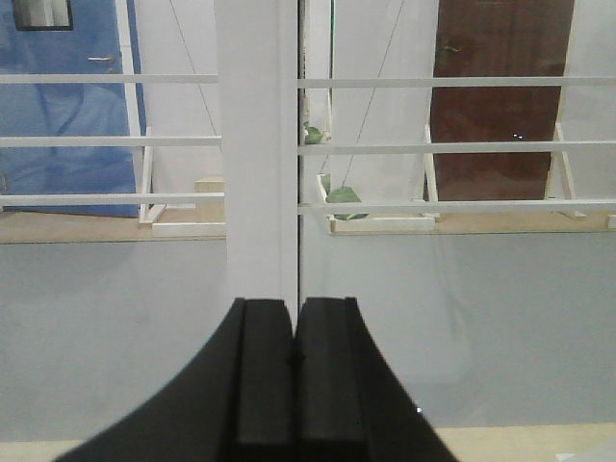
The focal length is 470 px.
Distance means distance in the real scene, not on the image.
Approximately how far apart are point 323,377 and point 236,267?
44.7 centimetres

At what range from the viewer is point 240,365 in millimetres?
87

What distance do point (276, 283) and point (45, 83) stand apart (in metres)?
0.317

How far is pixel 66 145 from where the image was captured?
0.508 m

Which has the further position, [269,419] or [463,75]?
[463,75]

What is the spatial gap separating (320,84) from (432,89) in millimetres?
114

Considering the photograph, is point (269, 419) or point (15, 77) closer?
point (269, 419)

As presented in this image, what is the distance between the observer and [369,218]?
0.551m

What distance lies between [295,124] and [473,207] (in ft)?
0.704

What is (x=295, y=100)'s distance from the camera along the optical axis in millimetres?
484

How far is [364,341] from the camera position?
0.094m

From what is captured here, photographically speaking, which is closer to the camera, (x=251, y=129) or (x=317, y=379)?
(x=317, y=379)

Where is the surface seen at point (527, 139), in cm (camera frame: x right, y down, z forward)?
(23.9, -7.4, 50.6)

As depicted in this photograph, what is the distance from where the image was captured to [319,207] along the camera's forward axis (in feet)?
1.758

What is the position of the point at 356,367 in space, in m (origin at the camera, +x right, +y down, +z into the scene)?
(0.010, 0.028, 0.085)

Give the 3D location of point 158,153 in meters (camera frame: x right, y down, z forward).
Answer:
(-0.154, -0.061, 0.523)

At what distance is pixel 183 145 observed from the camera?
1.710 feet

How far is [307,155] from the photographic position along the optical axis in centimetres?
52.6

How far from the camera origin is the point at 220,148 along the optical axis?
20.52 inches

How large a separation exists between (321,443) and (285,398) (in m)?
0.012

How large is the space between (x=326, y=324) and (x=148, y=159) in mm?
466
